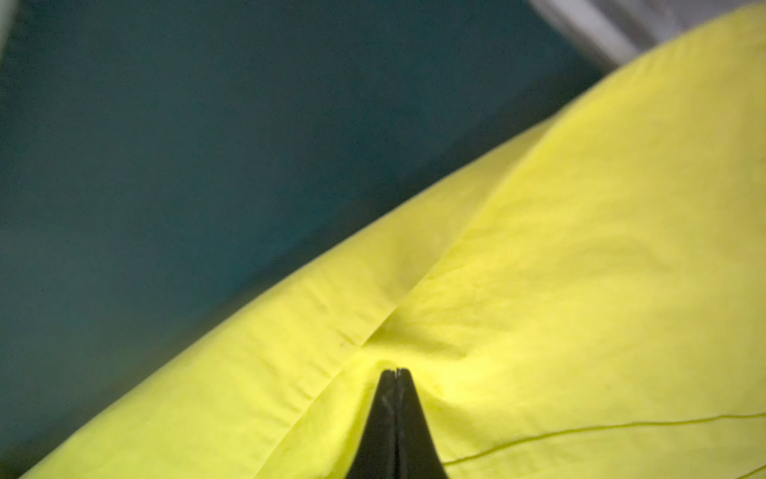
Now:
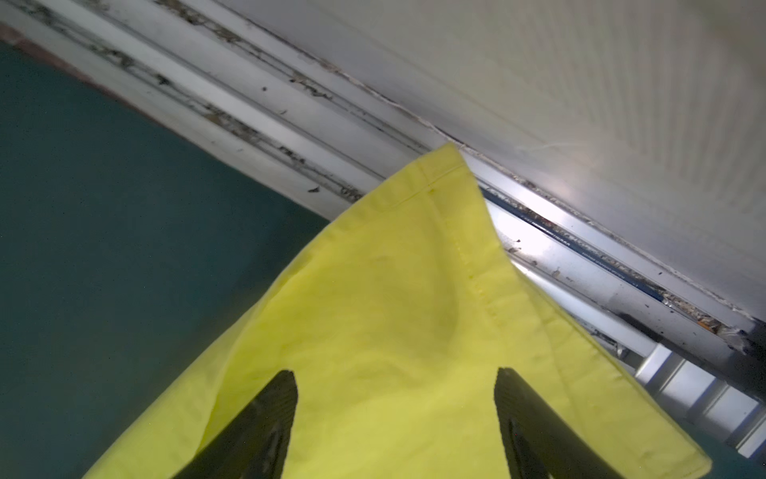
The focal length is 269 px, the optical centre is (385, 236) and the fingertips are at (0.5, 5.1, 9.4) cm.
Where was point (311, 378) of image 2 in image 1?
[532, 246]
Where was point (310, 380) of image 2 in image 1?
[530, 248]
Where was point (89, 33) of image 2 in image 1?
out of view
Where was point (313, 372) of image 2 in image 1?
[536, 239]
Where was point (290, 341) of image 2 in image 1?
[513, 201]
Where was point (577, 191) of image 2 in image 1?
out of view
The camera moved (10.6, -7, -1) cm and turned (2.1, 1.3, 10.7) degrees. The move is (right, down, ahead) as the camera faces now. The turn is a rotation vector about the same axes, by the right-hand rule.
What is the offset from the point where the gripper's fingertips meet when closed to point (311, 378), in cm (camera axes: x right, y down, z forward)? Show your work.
In image 1: (532, 246)
Lens distortion: small
With the camera's turn undone = (532, 246) rotated by (-2.1, -1.3, -10.7) degrees = (524, 229)
Disparity in x = 524 - 311 = 213 px
Pixels from centre = 524 - 385 = 139 px
Depth = (focal length × move right - pixels from centre × move ahead) / disparity = (269 × 10.6 - 139 × (-1)) / 213 = (2851.4 - (-139)) / 213 = 2990.4 / 213 = 14.0 cm
Right of the camera ≈ -3.9 cm
Down from the camera ≈ 6.9 cm
From the fingertips = (right, down, depth) - fingertips = (-3.9, 6.9, 14.0) - (0.5, 5.1, 9.4) = (-4.4, 1.8, 4.6) cm
Between the fingers? no
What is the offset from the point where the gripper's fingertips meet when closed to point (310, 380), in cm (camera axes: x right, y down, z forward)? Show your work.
In image 1: (530, 248)
Lens distortion: small
With the camera's turn undone = (530, 248) rotated by (-2.1, -1.3, -10.7) degrees = (523, 231)
Disparity in x = 523 - 310 = 213 px
Pixels from centre = 523 - 385 = 138 px
Depth = (focal length × move right - pixels from centre × move ahead) / disparity = (269 × 10.6 - 138 × (-1)) / 213 = (2851.4 - (-138)) / 213 = 2989.4 / 213 = 14.0 cm
Right of the camera ≈ -4.0 cm
Down from the camera ≈ 7.0 cm
From the fingertips = (right, down, depth) - fingertips = (-4.0, 7.0, 14.0) - (0.5, 5.1, 9.4) = (-4.5, 1.9, 4.6) cm
Between the fingers? no
